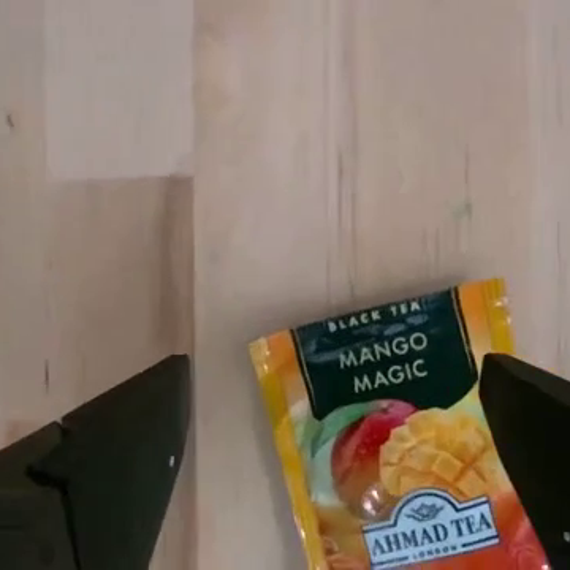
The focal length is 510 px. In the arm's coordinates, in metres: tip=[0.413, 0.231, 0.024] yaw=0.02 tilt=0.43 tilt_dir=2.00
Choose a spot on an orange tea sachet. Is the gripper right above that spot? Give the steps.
Orange tea sachet: at (407, 452)
Going straight down, the gripper lands at: (358, 361)
Error right in the picture: about 0.013 m
Error up in the picture: about -0.023 m
Picture right, in the arm's axes = (cos(yaw), sin(yaw)) = (cos(0.02), sin(0.02)) = (1.000, 0.020)
Picture up, in the arm's axes = (-sin(yaw), cos(yaw)) = (-0.020, 1.000)
Move = error right * picture right + error up * picture up = 0.013 * (1.000, 0.020) + (-0.023) * (-0.020, 1.000) = (0.013, -0.023) m
New position = tip + move = (0.413, 0.231) + (0.013, -0.023) = (0.426, 0.208) m
Distance to move = sqrt(0.013^2 + (-0.023)^2) = 0.026 m
Lined up (within 0.02 m)? 0.026 >= 0.02, so no
